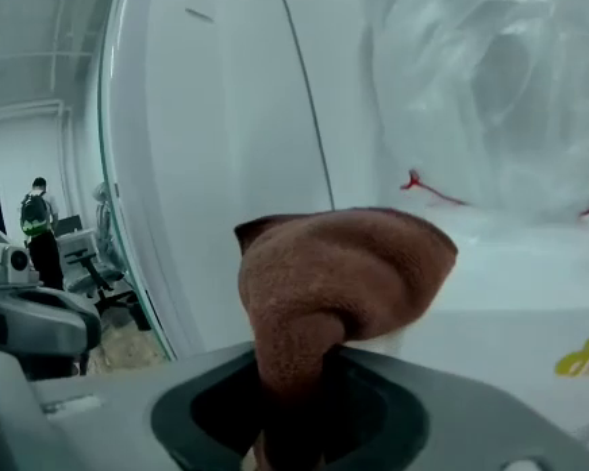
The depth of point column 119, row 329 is 1249 mm.
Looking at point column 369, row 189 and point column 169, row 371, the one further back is point column 369, row 189.
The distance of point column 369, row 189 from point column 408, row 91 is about 178 mm.
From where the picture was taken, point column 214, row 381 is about 60 mm away.
